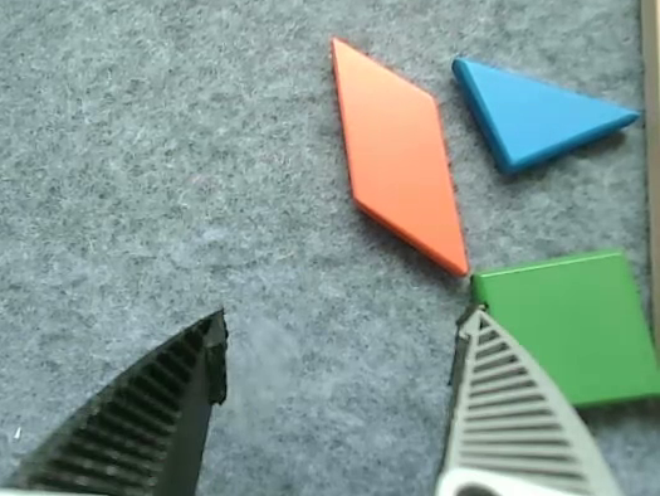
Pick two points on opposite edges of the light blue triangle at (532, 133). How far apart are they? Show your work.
Physical size ≈ 2.4 cm
Opposite edges: (521, 170), (548, 83)
Size in pixels = √((548 - 521)² + (170 - 83)²) = 91 px
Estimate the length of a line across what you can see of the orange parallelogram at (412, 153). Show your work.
Physical size ≈ 2.5 cm
Opposite edges: (349, 166), (446, 147)
Size in pixels = √((446 - 349)² + (166 - 147)²) = 99 px
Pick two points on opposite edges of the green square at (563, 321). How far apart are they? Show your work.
Physical size ≈ 3.4 cm
Opposite edges: (552, 259), (579, 405)
Size in pixels = √((579 - 552)² + (405 - 259)²) = 148 px
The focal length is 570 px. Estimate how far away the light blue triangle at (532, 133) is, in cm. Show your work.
Distance from the camera = focal length · physical size / size in pixels = 570 · 2.4 / 91 = 15.0 cm
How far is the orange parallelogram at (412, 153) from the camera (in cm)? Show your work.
Distance from the camera = focal length · physical size / size in pixels = 570 · 2.5 / 99 = 14.4 cm
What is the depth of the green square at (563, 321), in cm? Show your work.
Distance from the camera = focal length · physical size / size in pixels = 570 · 3.4 / 148 = 13.1 cm
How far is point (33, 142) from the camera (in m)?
0.181
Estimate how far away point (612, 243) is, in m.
0.144
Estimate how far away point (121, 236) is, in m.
0.169
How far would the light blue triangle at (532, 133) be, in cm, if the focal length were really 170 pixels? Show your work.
Distance from the camera = focal length · physical size / size in pixels = 170 · 2.4 / 91 = 4.5 cm
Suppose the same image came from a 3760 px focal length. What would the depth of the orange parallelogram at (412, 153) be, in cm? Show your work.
Distance from the camera = focal length · physical size / size in pixels = 3760 · 2.5 / 99 = 94.9 cm
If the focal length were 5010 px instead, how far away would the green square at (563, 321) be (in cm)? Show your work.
Distance from the camera = focal length · physical size / size in pixels = 5010 · 3.4 / 148 = 115.1 cm
